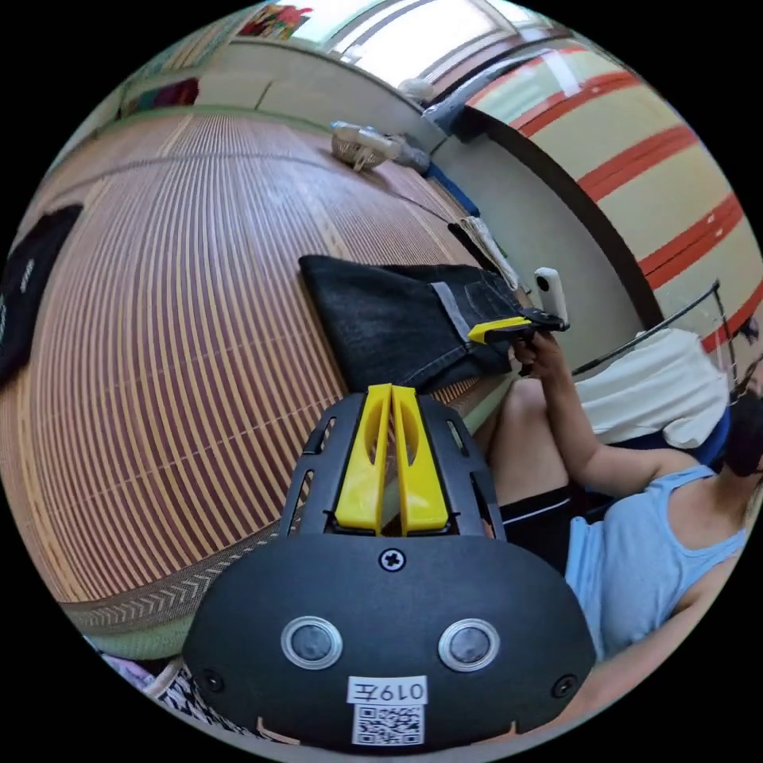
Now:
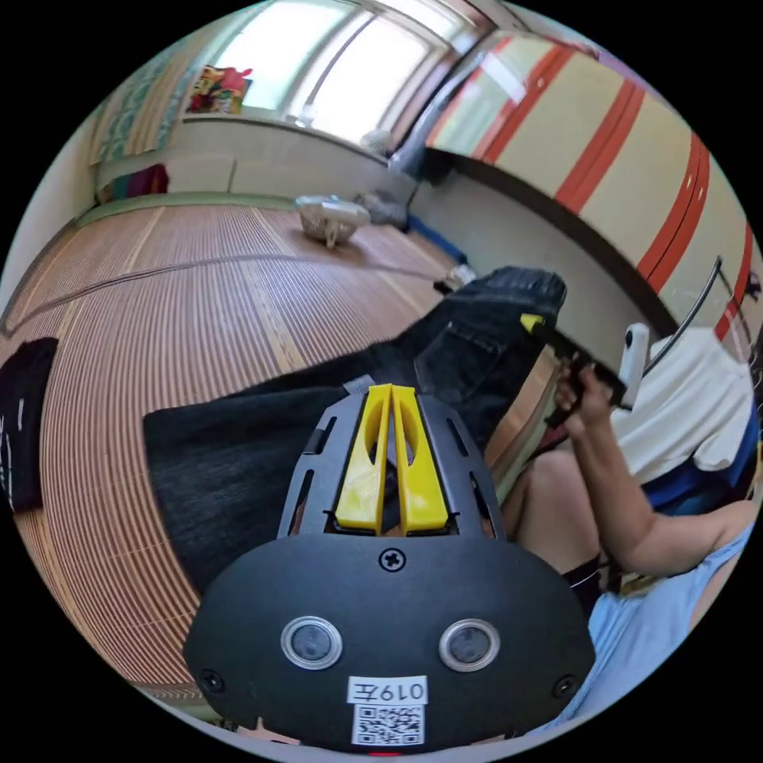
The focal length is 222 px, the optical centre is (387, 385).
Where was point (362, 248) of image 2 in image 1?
[385, 178]
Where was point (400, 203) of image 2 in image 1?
[425, 150]
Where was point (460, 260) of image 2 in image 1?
[472, 213]
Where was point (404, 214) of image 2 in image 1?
[427, 161]
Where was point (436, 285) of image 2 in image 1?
[451, 226]
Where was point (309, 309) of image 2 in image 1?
[339, 206]
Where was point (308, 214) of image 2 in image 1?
[344, 137]
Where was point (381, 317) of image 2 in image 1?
[401, 231]
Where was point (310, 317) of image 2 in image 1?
[340, 211]
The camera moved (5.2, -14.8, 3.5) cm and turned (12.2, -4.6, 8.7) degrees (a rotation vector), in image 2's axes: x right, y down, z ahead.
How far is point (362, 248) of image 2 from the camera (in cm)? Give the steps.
Match in image 1: (385, 178)
Lens distortion: too large to triangulate
Depth by eye ≈ 107.3 cm
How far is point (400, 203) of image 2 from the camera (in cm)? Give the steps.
Match in image 1: (425, 150)
Lens distortion: too large to triangulate
Depth by eye ≈ 201.6 cm
